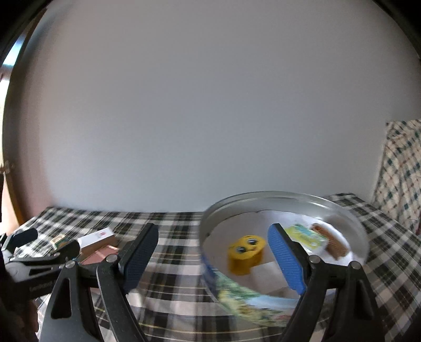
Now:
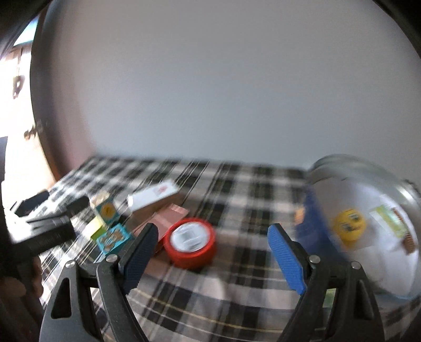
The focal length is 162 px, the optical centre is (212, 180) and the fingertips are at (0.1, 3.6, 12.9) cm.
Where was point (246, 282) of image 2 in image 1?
[158, 296]
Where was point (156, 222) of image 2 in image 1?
[98, 256]
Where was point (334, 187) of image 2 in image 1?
[249, 219]
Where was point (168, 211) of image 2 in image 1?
[105, 249]
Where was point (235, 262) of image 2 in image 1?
[151, 283]
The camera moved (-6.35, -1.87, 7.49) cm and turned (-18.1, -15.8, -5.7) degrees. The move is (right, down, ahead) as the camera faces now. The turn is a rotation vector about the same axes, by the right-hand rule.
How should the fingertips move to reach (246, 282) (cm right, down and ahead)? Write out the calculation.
In image 1: (158, 296)
Lens distortion: too large to triangulate
Depth by eye ≈ 13.7 cm
Right of the camera ≈ 3.4 cm
Down from the camera ≈ 10.2 cm
Offset = (right, down, depth) − fingertips = (3.4, 10.2, 13.7) − (0.1, 3.6, 12.9) = (3.3, 6.6, 0.8) cm
Would the fingertips close on that exact spot? no
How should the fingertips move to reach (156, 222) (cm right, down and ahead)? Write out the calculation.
In image 1: (98, 256)
Lens distortion: too large to triangulate
Depth by eye ≈ 19.3 cm
Right of the camera ≈ -7.1 cm
Down from the camera ≈ 5.3 cm
Offset = (right, down, depth) − fingertips = (-7.1, 5.3, 19.3) − (0.1, 3.6, 12.9) = (-7.2, 1.7, 6.4) cm
Would the fingertips close on that exact spot? no
